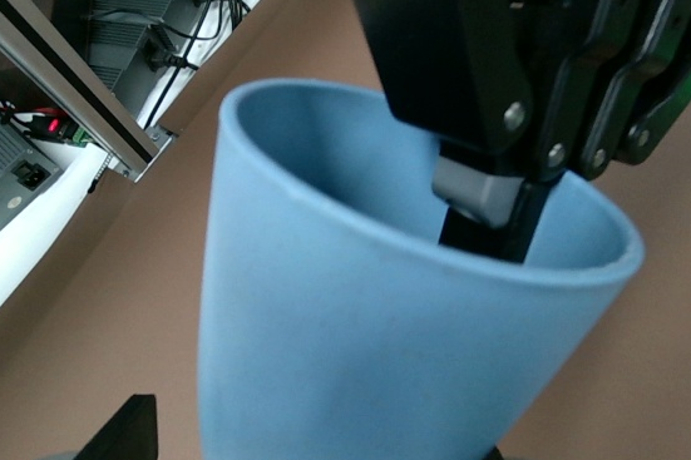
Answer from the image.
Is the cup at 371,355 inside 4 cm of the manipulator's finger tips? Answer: no
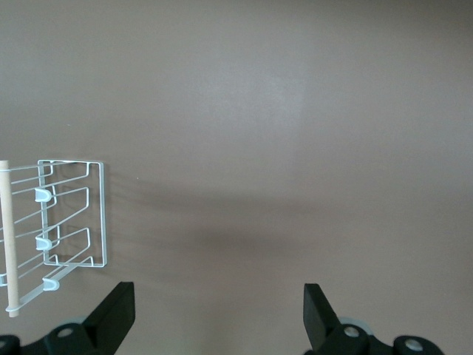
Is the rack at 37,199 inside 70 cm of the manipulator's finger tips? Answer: yes
